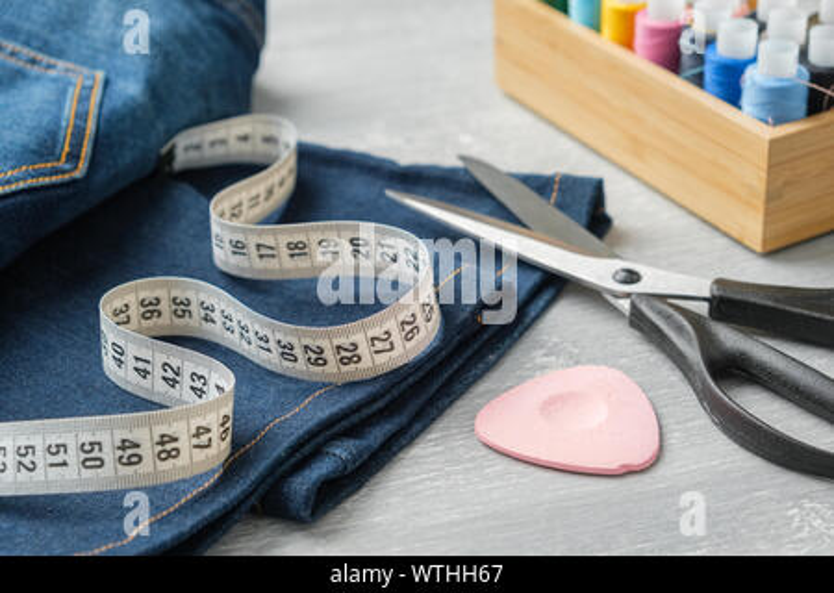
Q1. Where along the depth axis is the pink tailor's chalk, counting from the camera? Round it.
A1. 54 cm

Q2. Can you tell how far the point at (x=204, y=56) is from the camera? Round it.
A2. 70 cm

Q3. How far does the light blue thread spool located at (x=775, y=84) sit from the metal scissor blade located at (x=560, y=256)? Round it.
A3. 10 cm

Q4. Tell me the distance between the blue thread spool located at (x=731, y=58) and the point at (x=427, y=215). Round it.
A4. 12 cm

Q5. How far does the blue thread spool located at (x=731, y=58) lie from the point of view of this shot? Round it.
A5. 61 cm

Q6. Judging by depth only, is the point at (x=86, y=56) nearer to the viewer than the point at (x=416, y=436)? (Y/N)
A6. N

